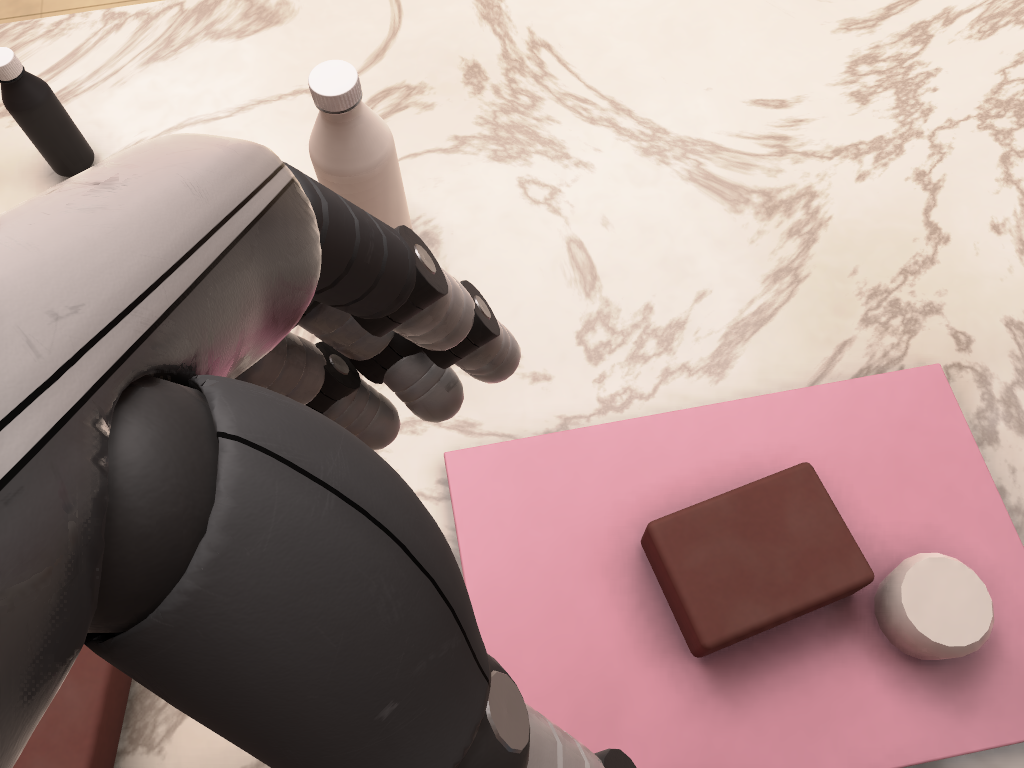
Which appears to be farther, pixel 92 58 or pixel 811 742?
pixel 92 58

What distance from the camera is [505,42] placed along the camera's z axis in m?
0.95

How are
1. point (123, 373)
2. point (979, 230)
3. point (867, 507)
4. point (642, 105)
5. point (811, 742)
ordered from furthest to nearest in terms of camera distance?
1. point (642, 105)
2. point (979, 230)
3. point (867, 507)
4. point (811, 742)
5. point (123, 373)

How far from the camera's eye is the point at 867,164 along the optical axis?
863 millimetres

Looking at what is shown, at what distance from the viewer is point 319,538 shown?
0.10 metres

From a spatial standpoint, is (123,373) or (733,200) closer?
(123,373)

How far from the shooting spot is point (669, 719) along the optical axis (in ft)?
2.04

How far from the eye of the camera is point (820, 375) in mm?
761

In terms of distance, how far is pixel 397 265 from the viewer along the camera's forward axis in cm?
20.9

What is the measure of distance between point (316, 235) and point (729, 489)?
59.0 cm

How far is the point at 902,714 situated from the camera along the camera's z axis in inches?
24.36

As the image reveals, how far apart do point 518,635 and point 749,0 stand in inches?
29.68

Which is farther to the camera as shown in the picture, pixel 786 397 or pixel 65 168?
pixel 65 168

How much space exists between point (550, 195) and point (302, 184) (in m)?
0.70

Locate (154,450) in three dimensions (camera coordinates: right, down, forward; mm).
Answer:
(-40, 8, 96)

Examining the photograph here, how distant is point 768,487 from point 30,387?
61.2cm

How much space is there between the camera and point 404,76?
36.48 inches

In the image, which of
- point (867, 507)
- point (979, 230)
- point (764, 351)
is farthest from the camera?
point (979, 230)

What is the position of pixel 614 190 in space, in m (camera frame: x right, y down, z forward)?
(0.103, -0.195, 0.854)

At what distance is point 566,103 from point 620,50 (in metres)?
0.10

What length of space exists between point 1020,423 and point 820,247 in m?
0.23

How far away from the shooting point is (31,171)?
0.88m

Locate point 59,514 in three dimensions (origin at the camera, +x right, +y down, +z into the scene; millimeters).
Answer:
(-44, 13, 83)
